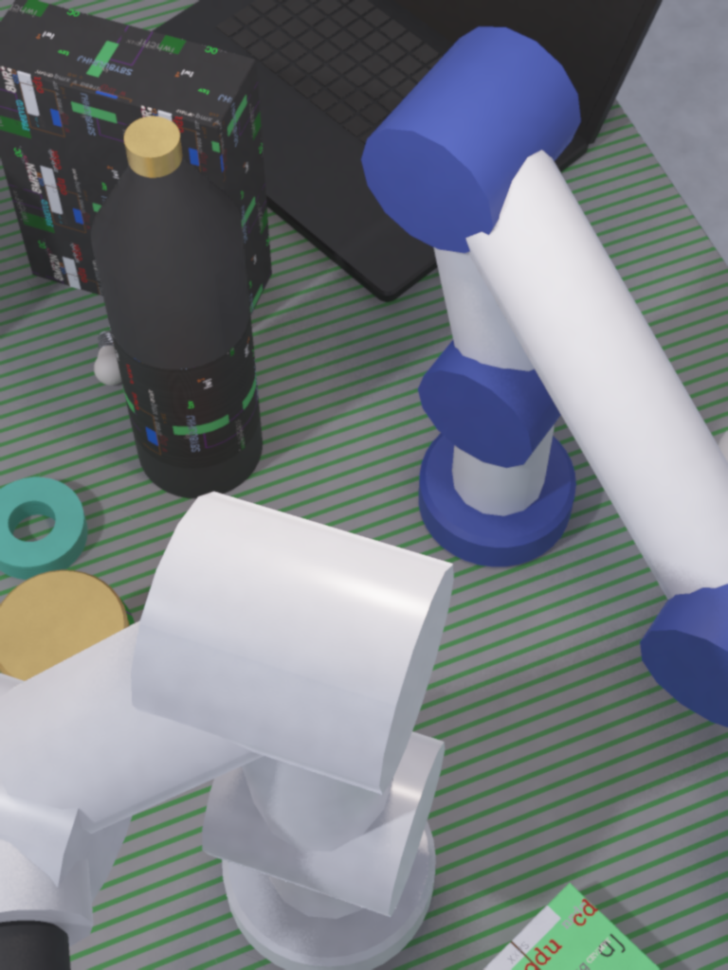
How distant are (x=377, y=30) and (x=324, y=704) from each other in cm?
86.1

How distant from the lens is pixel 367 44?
1.34 meters

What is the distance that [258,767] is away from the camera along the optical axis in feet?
2.39

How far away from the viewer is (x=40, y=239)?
1189mm

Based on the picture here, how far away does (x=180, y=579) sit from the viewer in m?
0.63

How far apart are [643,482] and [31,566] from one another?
444 millimetres

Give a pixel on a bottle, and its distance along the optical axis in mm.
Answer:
[179, 316], 956 mm

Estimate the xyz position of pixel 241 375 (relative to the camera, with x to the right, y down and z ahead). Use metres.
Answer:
(-0.078, -0.069, 1.041)

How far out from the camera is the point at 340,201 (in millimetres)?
1256

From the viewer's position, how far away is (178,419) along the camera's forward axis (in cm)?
104.7

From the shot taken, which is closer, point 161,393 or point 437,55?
point 161,393

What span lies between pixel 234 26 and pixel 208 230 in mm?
484

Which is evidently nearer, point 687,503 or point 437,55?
point 687,503

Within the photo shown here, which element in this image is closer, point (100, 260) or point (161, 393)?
point (100, 260)

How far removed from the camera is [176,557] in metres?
0.64

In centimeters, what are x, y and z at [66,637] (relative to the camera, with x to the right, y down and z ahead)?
(-17.4, 8.9, 96.1)

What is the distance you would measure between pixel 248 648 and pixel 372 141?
1.053 ft

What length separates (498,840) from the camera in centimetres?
100.7
